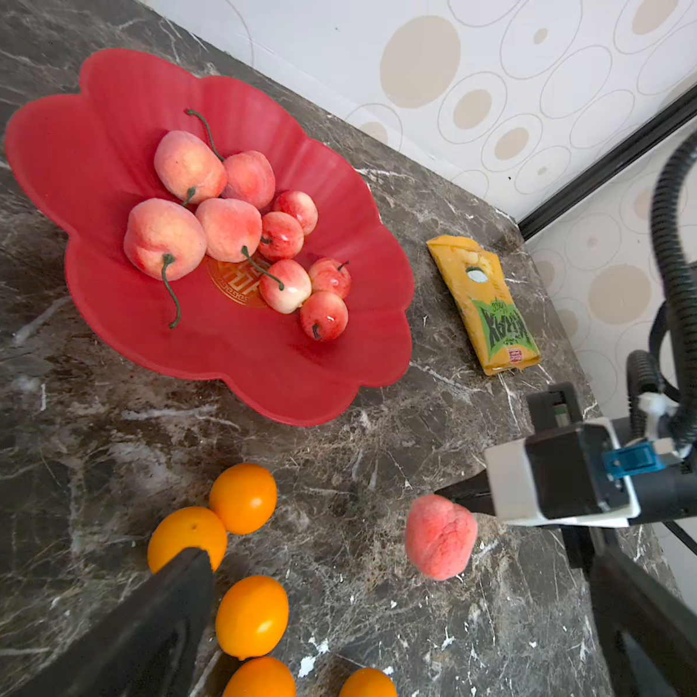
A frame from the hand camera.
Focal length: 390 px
fingertips → the red flower-shaped fruit bowl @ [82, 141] (inches) = 10.1
